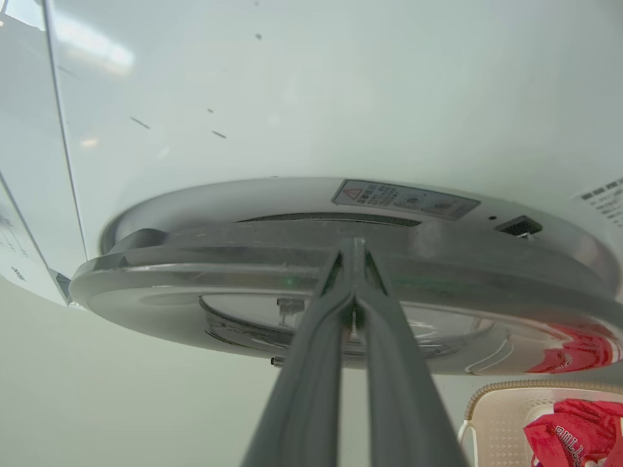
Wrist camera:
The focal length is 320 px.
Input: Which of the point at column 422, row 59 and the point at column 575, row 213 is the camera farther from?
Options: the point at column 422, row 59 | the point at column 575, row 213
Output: the point at column 575, row 213
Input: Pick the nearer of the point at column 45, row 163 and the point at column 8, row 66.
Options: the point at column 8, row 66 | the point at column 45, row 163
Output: the point at column 8, row 66
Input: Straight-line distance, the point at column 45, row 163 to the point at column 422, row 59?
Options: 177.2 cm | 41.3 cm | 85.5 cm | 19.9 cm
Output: 19.9 cm
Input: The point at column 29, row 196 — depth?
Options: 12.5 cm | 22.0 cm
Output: 22.0 cm
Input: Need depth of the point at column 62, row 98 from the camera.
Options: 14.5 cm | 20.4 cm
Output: 14.5 cm
